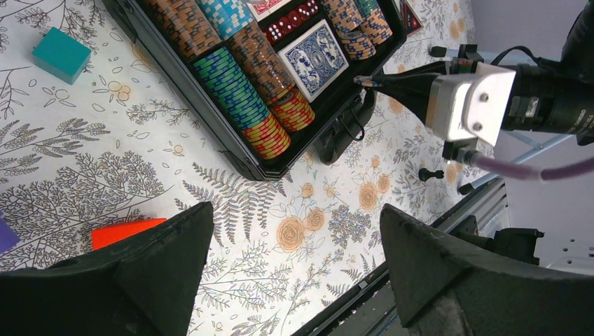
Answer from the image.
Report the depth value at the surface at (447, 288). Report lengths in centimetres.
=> 8.0 centimetres, roughly.
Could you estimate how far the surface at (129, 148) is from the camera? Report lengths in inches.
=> Roughly 10.0 inches.
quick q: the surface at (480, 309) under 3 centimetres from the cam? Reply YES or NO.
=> NO.
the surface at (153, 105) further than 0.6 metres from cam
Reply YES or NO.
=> NO.
